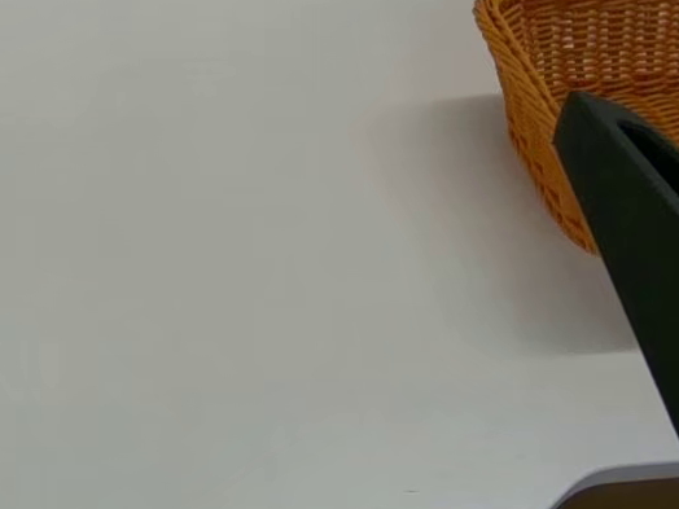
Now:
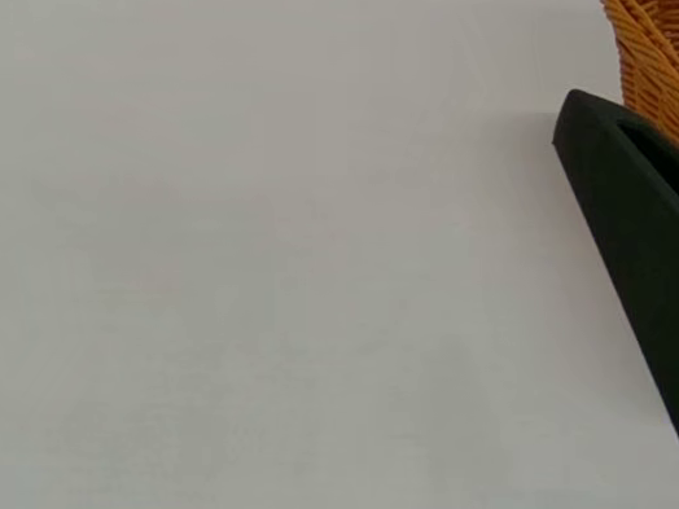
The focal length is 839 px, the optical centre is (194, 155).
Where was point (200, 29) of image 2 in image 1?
[145, 58]
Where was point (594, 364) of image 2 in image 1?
[480, 318]
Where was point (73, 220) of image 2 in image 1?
[59, 251]
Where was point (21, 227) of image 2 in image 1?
[17, 262]
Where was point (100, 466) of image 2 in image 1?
[104, 449]
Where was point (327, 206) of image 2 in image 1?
[264, 210]
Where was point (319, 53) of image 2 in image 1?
[250, 68]
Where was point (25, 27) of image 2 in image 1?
out of view
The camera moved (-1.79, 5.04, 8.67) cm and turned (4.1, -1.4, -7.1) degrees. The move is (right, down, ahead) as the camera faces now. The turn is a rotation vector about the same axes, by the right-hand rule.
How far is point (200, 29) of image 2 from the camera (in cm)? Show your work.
In image 1: (145, 58)
Lens distortion: small
Corrected for the turn = (145, 58) rotated by (-4.1, 1.4, 7.1) degrees = (174, 114)
Shift in y = 114 - 29 = 85 px
Pixels from centre = 114 - 155 = -41 px
Depth = (focal length * move down - pixels from centre * move ahead) / shift = (839 * 5.04 - (-41) * 8.67) / 85 = (4228.56 - (-355.47)) / 85 = 4584.03 / 85 = 53.9 cm
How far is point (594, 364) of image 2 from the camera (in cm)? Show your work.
In image 1: (480, 318)
Lens distortion: small
Corrected for the turn = (480, 318) rotated by (-4.1, 1.4, 7.1) degrees = (482, 419)
Shift in x = 482 - 594 = -112 px
Pixels from centre = 482 - 194 = 288 px
Depth = (focal length * move right - pixels from centre * move ahead) / shift = (839 * (-1.79) - 288 * 8.67) / (-112) = (-1501.81 - 2496.96) / (-112) = -3998.77 / (-112) = 35.7 cm
